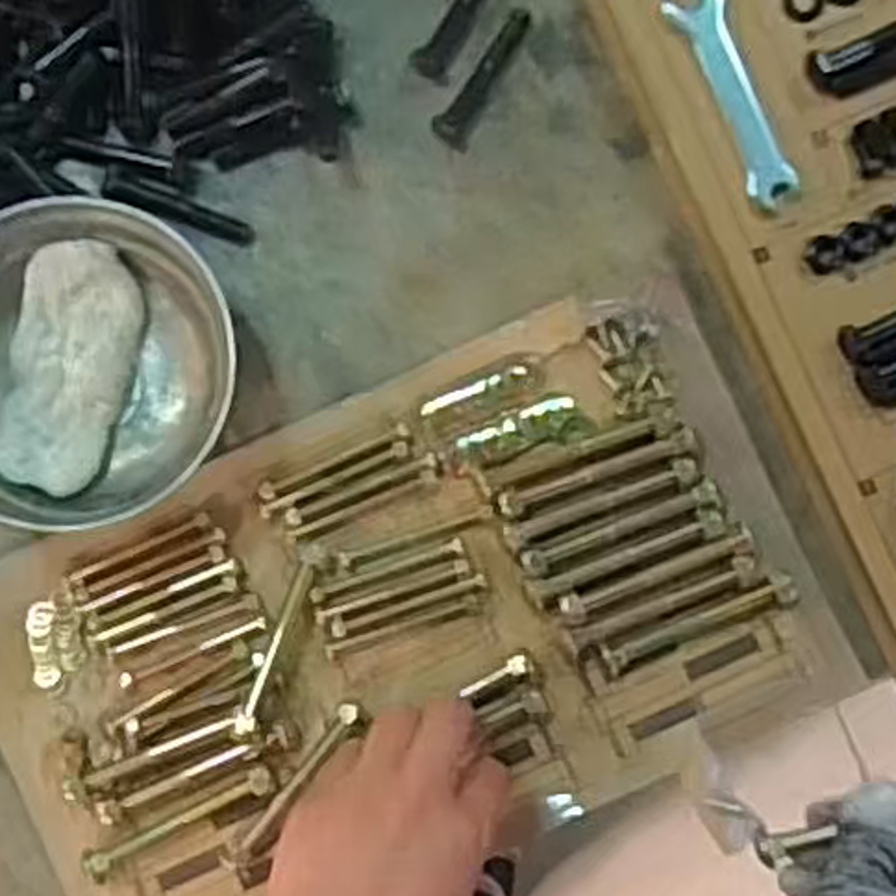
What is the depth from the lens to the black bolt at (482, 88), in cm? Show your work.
Edges: (520, 8), (443, 144)
Real size across the line of sight ≈ 7.5 cm
Size in pixels = √((520 - 443)² + (144 - 8)²) = 156 px
Focal length ≈ 1240 px
Depth = focal length × real size / size in pixels = 1240 × 7.5 / 156 = 59.6 cm
